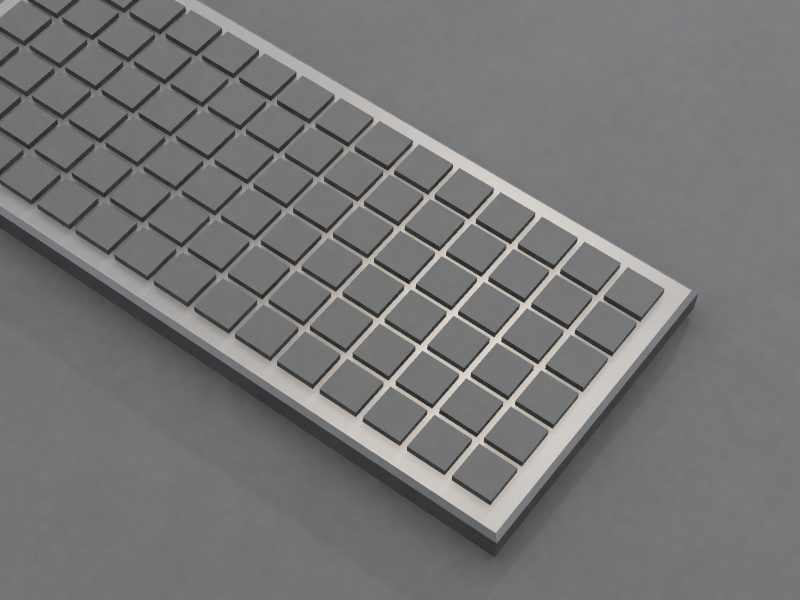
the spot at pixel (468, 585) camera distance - 62.8 cm.
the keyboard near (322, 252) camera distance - 68.5 cm.
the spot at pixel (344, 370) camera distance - 65.6 cm.
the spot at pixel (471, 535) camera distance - 63.2 cm.
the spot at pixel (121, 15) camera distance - 75.4 cm.
